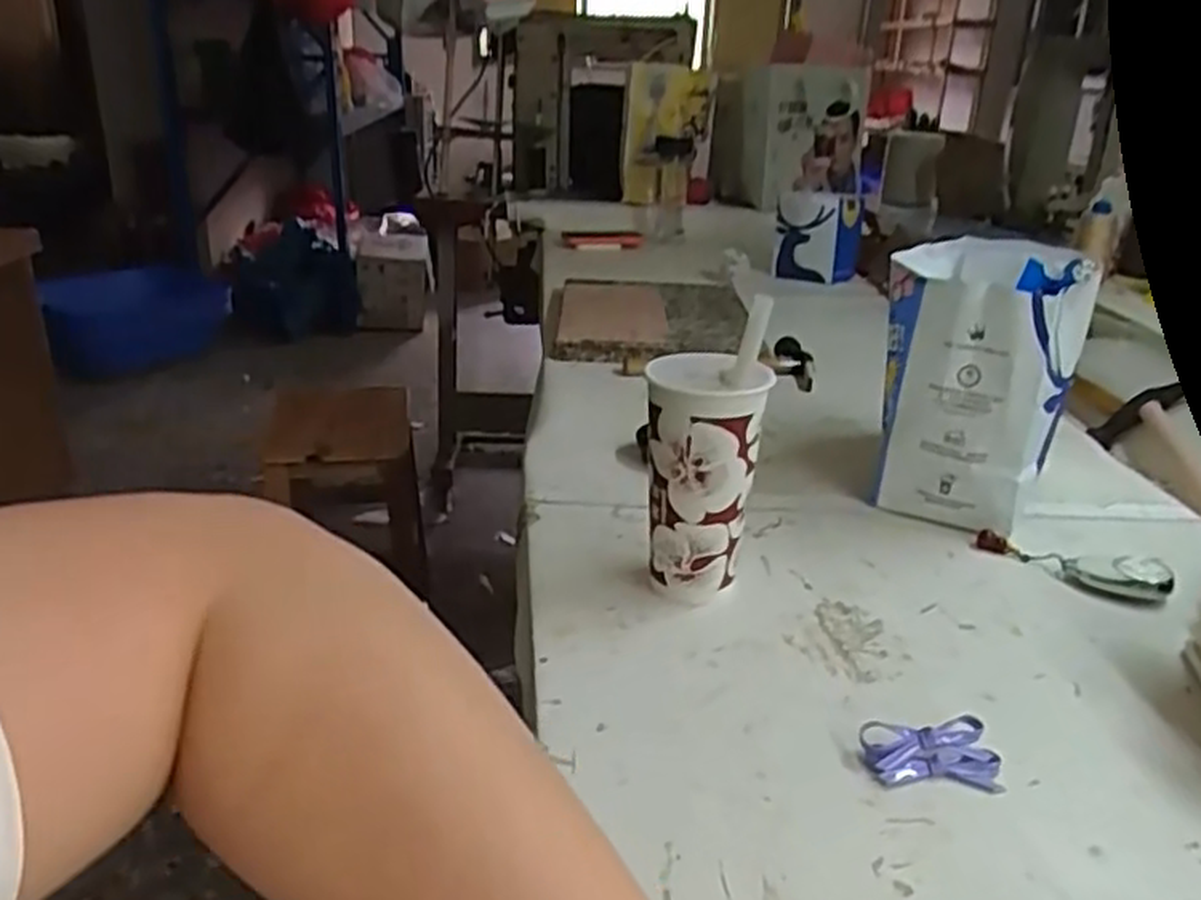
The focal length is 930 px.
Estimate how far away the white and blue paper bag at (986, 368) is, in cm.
84.2
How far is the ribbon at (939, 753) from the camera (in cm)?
52.9
